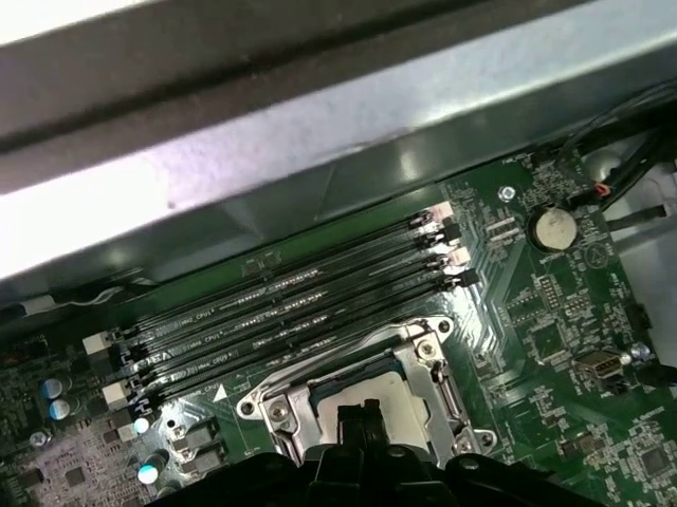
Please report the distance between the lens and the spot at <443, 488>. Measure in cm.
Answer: About 9.1 cm.
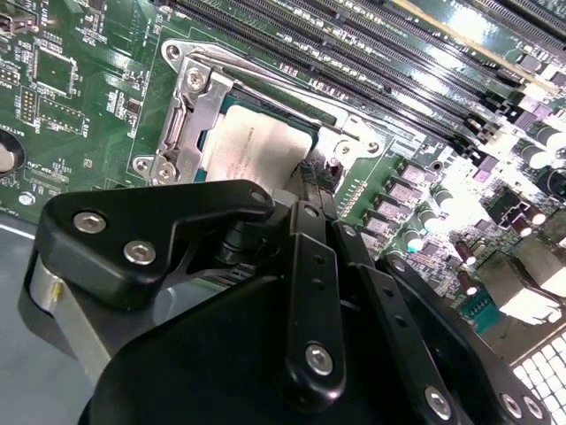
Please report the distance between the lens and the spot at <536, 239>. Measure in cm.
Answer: About 17.3 cm.
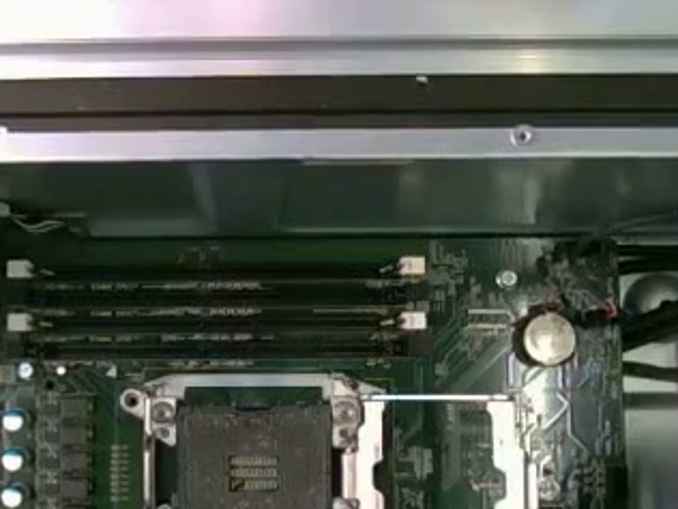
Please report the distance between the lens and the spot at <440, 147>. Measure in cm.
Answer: About 19.2 cm.
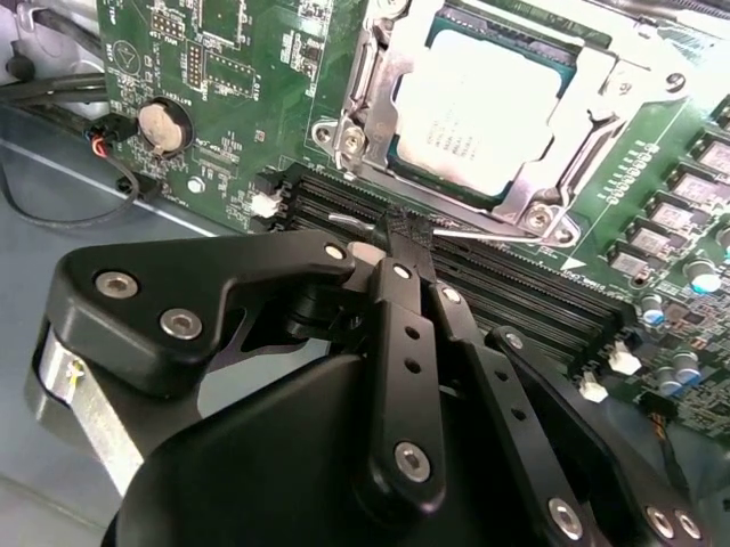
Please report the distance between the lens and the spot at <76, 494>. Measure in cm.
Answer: About 12.2 cm.
